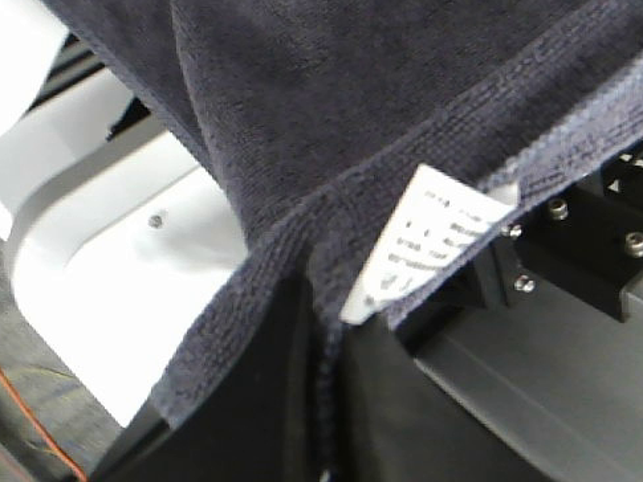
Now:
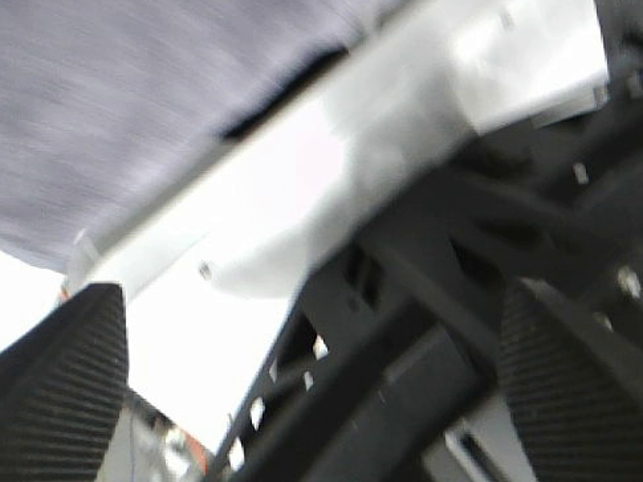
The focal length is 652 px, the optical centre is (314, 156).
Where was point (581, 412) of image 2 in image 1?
on the gripper
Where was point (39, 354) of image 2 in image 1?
on the gripper
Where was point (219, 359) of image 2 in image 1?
[170, 332]
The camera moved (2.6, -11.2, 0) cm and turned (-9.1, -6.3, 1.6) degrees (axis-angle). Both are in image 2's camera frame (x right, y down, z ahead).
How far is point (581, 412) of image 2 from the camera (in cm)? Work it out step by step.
In image 1: it moves with the camera, so can't triangulate
Depth ≈ 9.2 cm
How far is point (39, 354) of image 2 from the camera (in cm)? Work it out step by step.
In image 1: it moves with the camera, so can't triangulate
Depth ≈ 8.9 cm
